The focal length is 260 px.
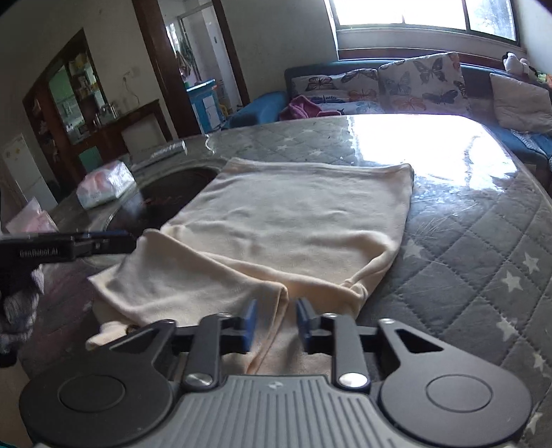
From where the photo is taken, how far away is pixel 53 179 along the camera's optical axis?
3.240 metres

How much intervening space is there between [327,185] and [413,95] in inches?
61.63

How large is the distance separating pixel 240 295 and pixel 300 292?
0.135 feet

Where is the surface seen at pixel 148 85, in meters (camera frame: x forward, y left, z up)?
(2.091, 1.229, 1.374)

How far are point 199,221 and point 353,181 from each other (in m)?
0.194

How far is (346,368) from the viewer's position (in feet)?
0.194

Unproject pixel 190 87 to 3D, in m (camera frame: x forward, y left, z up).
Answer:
(3.037, 1.128, 1.841)

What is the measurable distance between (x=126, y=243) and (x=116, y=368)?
186 mm

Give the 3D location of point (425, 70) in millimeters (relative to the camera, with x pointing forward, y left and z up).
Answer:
(1282, -960, 1011)

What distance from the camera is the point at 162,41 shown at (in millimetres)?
1864

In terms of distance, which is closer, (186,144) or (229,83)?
(186,144)

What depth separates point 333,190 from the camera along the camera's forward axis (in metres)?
0.299

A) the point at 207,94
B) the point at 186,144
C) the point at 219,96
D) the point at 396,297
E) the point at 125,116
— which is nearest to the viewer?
the point at 396,297

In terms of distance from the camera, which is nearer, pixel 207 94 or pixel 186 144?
pixel 186 144

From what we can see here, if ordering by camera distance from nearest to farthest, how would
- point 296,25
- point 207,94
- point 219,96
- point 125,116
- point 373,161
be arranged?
point 373,161 → point 296,25 → point 125,116 → point 207,94 → point 219,96

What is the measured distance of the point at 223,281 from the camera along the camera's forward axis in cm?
19.2

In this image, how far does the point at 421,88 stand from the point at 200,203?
5.479 feet

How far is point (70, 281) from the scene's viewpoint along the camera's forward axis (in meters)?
0.295

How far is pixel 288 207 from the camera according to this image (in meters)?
0.290

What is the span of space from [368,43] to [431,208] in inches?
94.61

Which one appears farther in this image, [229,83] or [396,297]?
[229,83]

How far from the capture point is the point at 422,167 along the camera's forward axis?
311 millimetres

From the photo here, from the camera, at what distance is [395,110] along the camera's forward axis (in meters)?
1.462
